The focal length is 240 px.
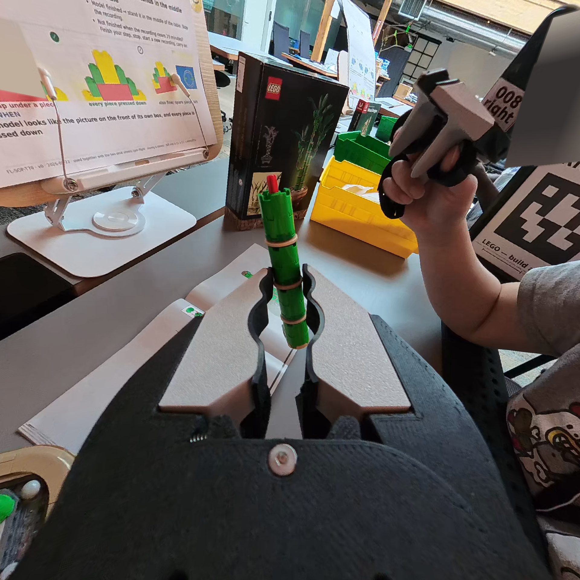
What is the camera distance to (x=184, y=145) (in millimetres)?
347

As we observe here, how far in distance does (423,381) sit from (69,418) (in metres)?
0.306

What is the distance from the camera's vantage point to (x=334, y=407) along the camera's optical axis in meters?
0.069

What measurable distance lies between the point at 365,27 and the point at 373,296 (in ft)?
4.994

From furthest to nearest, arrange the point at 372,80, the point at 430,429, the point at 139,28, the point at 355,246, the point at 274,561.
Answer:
the point at 372,80
the point at 355,246
the point at 139,28
the point at 430,429
the point at 274,561

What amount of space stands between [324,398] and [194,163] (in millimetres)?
387

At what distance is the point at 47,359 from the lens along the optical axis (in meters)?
0.255

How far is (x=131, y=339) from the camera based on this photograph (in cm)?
29.3

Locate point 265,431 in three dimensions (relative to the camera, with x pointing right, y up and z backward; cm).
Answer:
(-2.6, -15.5, -26.7)

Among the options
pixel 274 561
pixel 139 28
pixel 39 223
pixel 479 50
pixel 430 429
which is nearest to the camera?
pixel 274 561

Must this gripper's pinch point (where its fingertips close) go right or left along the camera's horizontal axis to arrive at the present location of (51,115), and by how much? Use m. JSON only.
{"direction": "left", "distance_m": 0.218}

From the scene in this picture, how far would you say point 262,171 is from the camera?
43.1cm

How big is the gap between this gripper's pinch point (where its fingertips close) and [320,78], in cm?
39.7

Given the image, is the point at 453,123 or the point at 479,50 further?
the point at 479,50

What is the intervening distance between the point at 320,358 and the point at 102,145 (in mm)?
331

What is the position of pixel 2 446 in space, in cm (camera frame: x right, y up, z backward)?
(-24.1, -13.1, -20.4)

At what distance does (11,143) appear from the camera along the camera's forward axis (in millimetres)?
205

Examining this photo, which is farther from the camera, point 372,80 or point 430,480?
point 372,80

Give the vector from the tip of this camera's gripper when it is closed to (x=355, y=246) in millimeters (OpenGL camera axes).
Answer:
(157, 89, -433)

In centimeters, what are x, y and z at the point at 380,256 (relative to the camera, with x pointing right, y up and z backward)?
(22.0, 8.1, -59.1)

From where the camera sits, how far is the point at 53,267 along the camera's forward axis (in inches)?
12.94

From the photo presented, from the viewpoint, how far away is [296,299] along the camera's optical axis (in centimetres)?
14.6

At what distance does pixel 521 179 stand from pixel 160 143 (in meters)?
0.735

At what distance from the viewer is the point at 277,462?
5.2 cm

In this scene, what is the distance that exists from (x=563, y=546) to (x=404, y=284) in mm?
400

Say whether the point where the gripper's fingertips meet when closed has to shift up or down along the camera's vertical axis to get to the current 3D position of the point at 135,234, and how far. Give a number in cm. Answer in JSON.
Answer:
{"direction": "up", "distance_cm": 7.8}

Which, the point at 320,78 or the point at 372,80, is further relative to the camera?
the point at 372,80
